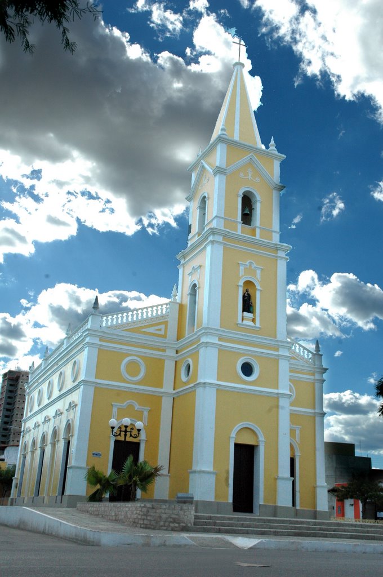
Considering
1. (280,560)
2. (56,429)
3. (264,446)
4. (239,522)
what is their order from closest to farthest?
(280,560) < (239,522) < (264,446) < (56,429)

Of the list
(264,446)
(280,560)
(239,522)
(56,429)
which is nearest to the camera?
(280,560)

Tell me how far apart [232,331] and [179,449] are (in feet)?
18.8

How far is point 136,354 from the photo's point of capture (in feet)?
92.5

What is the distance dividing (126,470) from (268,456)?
7.84m

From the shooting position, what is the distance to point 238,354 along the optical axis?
26.6m

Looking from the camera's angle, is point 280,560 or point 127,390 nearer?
point 280,560

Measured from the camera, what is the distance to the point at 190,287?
96.7ft

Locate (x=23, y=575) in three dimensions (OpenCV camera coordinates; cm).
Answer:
(-213, 363, 769)

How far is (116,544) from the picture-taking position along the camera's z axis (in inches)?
503

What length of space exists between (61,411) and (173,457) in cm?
658

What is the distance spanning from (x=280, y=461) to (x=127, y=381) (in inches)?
300

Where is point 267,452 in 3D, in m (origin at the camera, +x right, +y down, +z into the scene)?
(3.22, 6.96, 25.78)

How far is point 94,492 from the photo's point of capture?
22.6 metres

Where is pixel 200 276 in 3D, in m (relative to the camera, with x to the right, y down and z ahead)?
(0.44, -0.57, 28.44)

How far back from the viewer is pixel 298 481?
90.7 feet

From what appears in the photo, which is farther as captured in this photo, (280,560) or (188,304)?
(188,304)

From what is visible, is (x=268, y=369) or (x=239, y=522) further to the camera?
(x=268, y=369)

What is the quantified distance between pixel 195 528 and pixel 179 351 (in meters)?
12.4

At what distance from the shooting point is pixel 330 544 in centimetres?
1488

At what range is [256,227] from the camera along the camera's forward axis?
1155 inches

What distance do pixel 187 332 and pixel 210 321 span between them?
2538mm

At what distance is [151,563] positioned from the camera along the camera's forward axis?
376 inches
